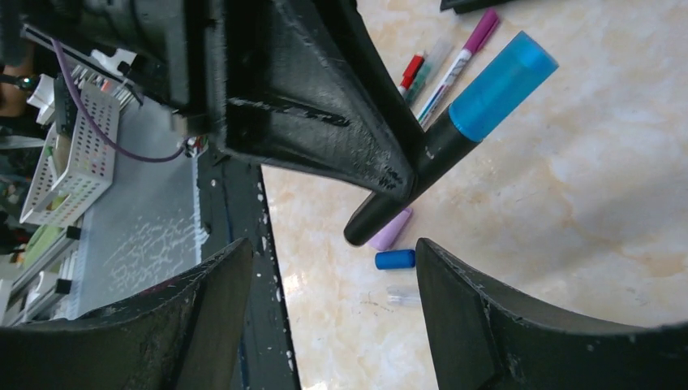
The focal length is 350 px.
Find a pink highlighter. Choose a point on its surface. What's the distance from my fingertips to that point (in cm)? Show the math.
Where the fingertips would meet: at (334, 246), depth ≈ 14.9 cm
Pink highlighter: at (385, 240), depth ≈ 28.9 cm
Ahead = object depth - fingertip depth = 28.9 - 14.9 = 14.0 cm
Right of the fingertips ≈ 3.8 cm
Down from the fingertips ≈ 1.4 cm
Straight-line distance = √(ahead² + right² + down²) = √(14.0² + 3.8² + 1.4²) = 14.6 cm
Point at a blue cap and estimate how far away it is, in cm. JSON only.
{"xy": [522, 67], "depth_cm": 10.3}
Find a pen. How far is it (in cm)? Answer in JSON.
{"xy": [488, 23], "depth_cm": 30.5}
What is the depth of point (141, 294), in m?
0.087
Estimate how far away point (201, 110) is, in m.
0.146
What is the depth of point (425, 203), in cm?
29.5
